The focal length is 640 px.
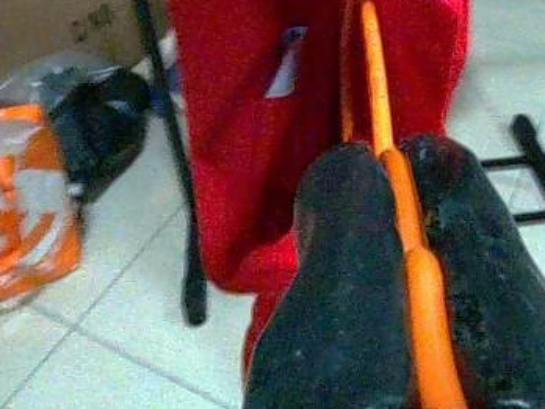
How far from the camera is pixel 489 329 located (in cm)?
6.2

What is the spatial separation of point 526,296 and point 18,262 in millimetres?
991

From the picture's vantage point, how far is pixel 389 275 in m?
0.065

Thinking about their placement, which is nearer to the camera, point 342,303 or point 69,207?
point 342,303

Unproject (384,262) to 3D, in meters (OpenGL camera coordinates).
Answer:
(0.012, -0.006, -0.067)

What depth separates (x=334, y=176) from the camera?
0.271 ft

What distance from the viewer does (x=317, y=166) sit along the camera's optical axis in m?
0.087

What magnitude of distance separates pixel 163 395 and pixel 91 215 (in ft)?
1.199

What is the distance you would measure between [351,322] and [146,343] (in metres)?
0.947

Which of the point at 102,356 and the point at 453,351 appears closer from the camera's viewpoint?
the point at 453,351

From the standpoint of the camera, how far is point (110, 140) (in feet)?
3.690

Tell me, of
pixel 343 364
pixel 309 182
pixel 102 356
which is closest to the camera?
pixel 343 364

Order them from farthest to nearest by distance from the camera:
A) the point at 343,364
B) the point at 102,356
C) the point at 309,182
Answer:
1. the point at 102,356
2. the point at 309,182
3. the point at 343,364

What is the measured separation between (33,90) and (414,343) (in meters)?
1.163

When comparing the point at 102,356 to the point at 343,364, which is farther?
the point at 102,356

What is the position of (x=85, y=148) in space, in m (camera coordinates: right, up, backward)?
(-0.312, 0.097, -1.109)

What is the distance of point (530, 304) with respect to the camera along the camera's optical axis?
0.062 m

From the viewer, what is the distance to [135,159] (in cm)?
119.7

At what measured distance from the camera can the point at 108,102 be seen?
1145mm

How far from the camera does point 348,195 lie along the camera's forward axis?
0.077 m

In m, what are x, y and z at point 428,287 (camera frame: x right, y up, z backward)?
(0.016, -0.009, -0.065)

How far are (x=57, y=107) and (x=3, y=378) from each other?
443 millimetres

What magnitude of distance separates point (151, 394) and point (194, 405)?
0.215ft
